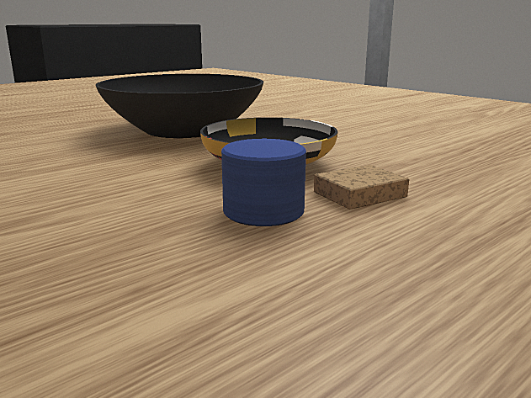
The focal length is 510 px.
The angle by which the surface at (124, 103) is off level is 59 deg.
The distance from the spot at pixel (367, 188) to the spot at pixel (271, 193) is 7.2cm.
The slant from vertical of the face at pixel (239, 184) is 0 deg.
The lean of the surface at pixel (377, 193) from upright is 0 deg.
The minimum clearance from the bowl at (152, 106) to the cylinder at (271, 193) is 15.3cm.
